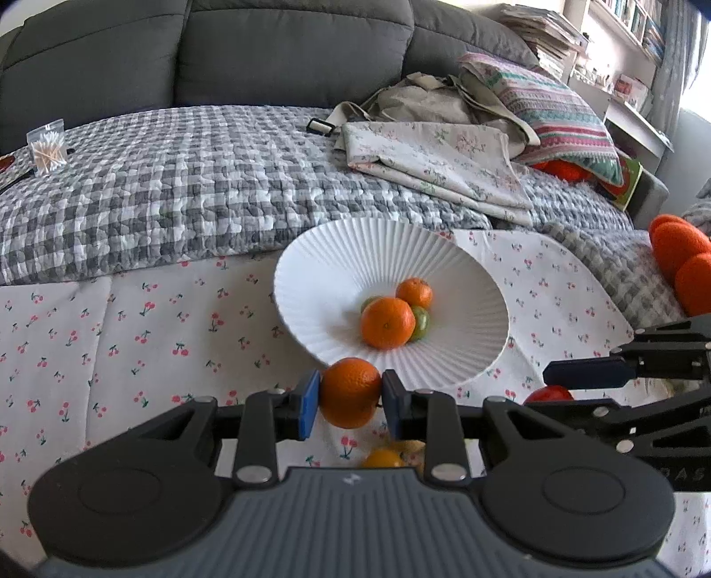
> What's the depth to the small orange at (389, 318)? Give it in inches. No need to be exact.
10 in
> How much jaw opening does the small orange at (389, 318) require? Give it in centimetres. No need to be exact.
4 cm
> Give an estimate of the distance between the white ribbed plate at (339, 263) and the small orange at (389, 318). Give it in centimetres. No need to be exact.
10 cm
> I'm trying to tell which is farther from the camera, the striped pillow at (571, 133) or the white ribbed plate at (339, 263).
the striped pillow
